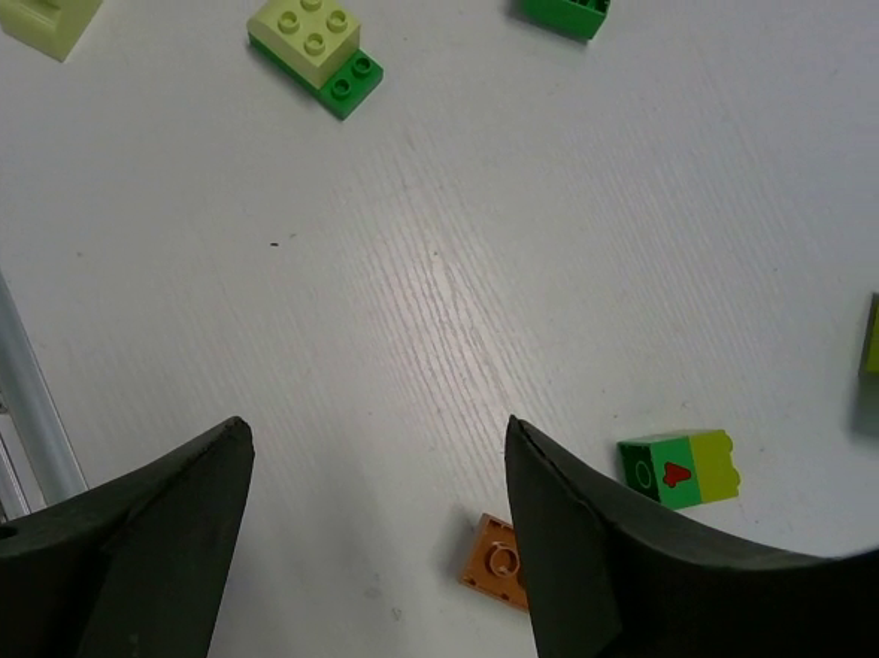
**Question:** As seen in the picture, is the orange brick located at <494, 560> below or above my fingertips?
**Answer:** Below.

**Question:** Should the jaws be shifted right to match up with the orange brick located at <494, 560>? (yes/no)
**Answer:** Yes.

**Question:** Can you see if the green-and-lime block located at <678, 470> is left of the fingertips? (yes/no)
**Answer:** No.

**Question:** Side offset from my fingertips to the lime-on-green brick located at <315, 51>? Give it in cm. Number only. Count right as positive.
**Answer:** -3.5

